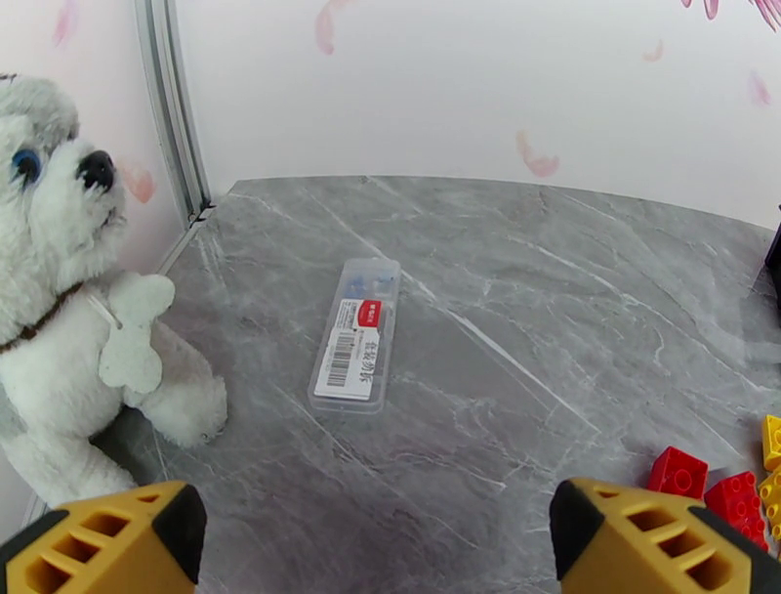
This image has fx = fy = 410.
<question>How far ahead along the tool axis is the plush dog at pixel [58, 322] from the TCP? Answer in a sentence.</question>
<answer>It's 5.2 cm.</answer>
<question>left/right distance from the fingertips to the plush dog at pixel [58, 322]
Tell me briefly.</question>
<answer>Roughly 13.4 cm left for the plush dog at pixel [58, 322].</answer>
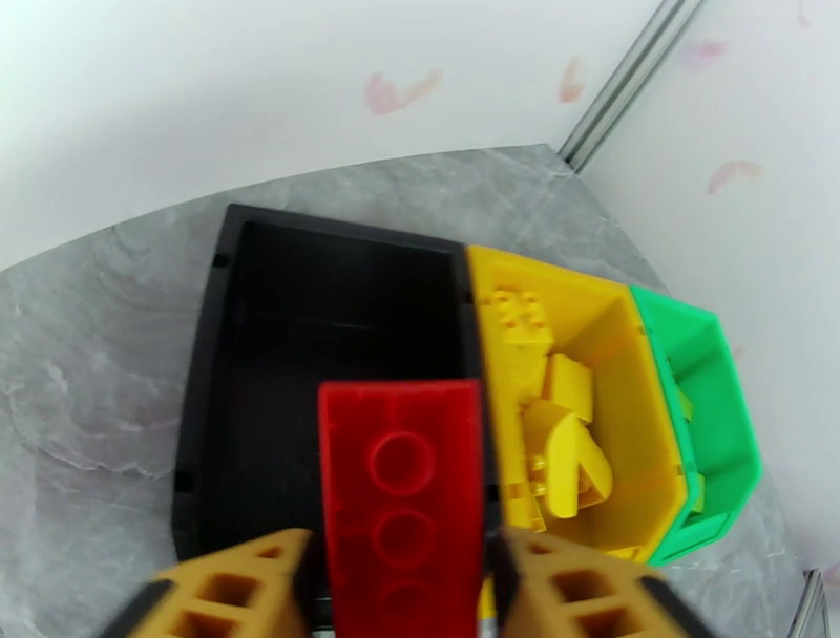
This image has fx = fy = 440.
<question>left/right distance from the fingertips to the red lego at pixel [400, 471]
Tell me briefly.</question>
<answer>Roughly 0.4 cm left for the red lego at pixel [400, 471].</answer>
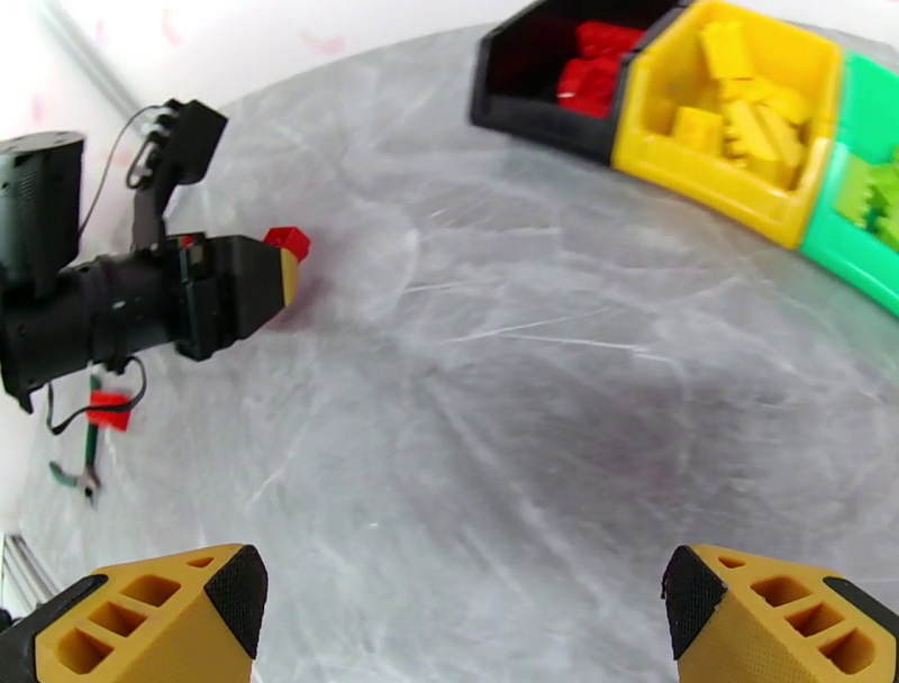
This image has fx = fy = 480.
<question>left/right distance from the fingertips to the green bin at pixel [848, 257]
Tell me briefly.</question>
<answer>Roughly 19.7 cm right for the green bin at pixel [848, 257].</answer>
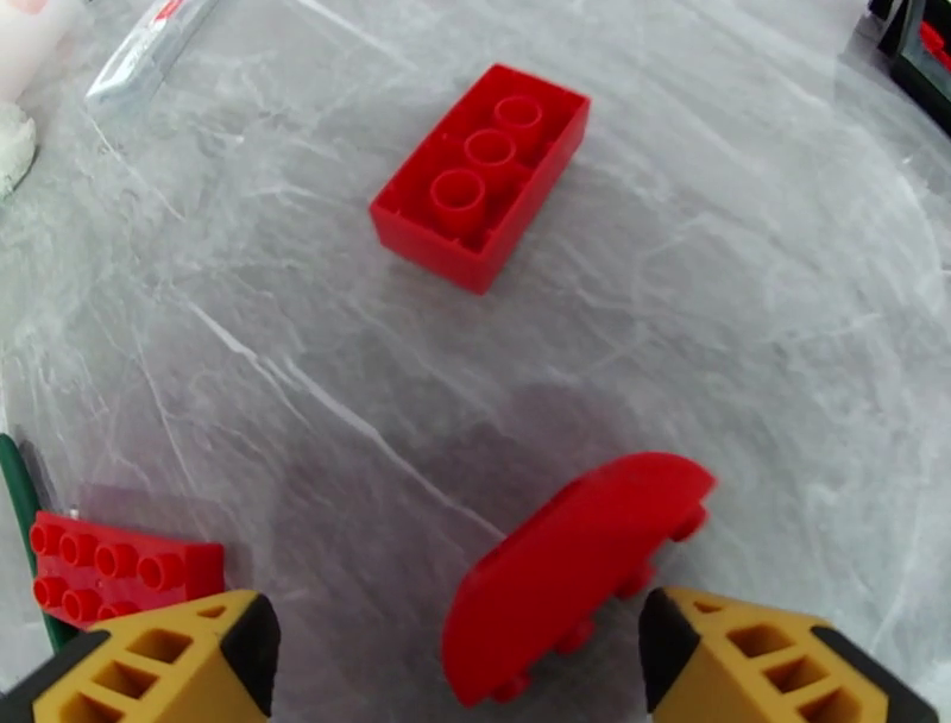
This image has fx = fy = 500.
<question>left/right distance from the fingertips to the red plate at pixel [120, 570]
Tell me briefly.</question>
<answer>Roughly 8.6 cm left for the red plate at pixel [120, 570].</answer>
